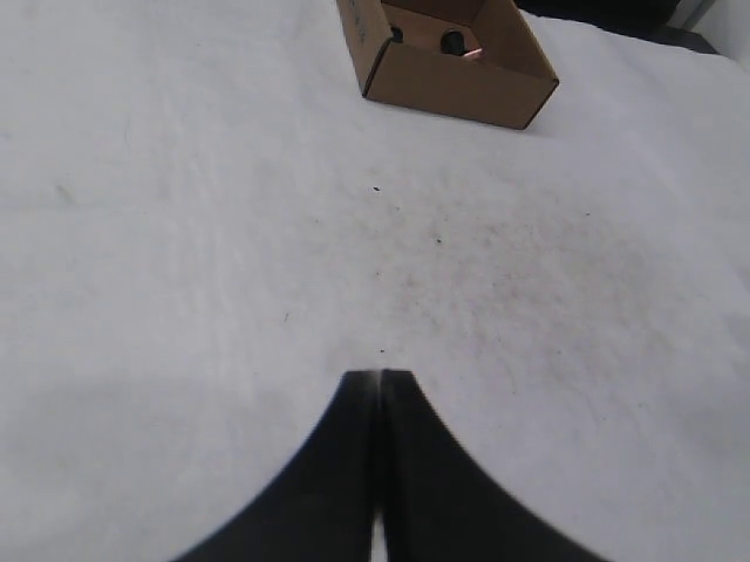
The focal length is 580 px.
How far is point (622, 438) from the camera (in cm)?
32.0
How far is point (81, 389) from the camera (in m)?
0.230
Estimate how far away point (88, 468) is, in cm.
21.3
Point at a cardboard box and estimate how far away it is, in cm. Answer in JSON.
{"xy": [504, 88], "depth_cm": 44.5}
